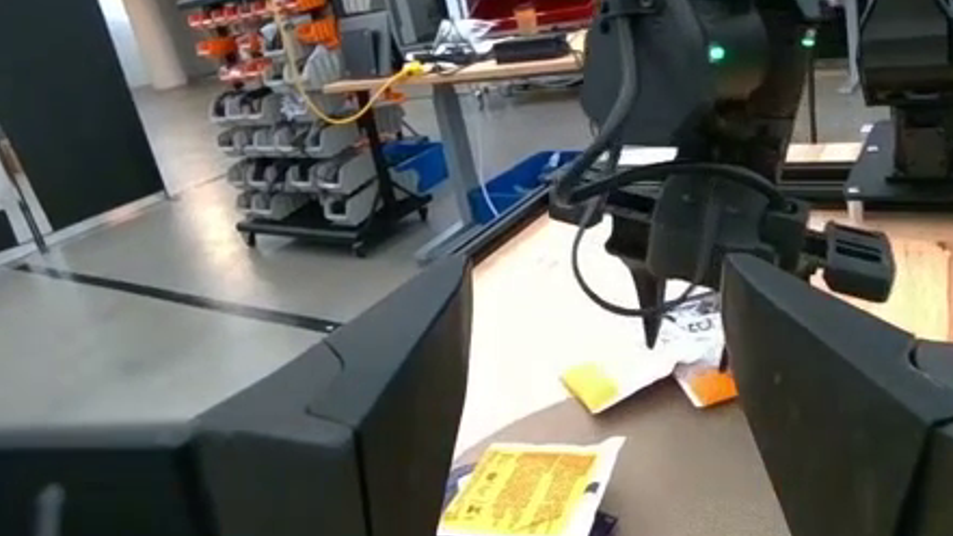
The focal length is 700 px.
With respect to the gripper, is the yellow packet at (528, 498) located on the left or on the right?
left
How far ahead along the tool axis is the yellow packet at (528, 498) from the TCP?
16.1 cm
From the wrist camera's point of view, how high or low is the yellow packet at (528, 498) relative to the gripper's aim?
20.4 cm down
